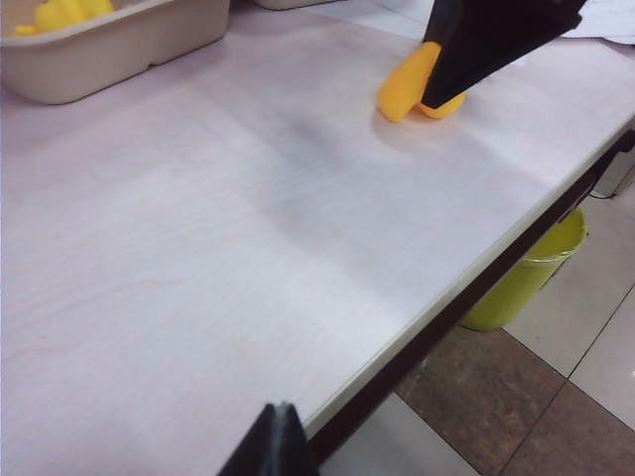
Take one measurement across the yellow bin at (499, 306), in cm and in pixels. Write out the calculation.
Physical size ≈ 31.7 cm
Opposite edges: (476, 329), (584, 220)
Apparent size = √((584 − 476)² + (329 − 220)²) = 153 px
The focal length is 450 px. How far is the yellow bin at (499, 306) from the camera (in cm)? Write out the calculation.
Distance from the camera = focal length × physical size ÷ apparent size = 450 × 31.7 ÷ 153 = 93.2 cm
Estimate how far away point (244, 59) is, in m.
0.315
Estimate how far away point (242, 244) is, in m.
0.212
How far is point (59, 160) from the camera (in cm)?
23.9
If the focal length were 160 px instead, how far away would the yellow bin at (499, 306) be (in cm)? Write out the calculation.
Distance from the camera = focal length × physical size ÷ apparent size = 160 × 31.7 ÷ 153 = 33.2 cm
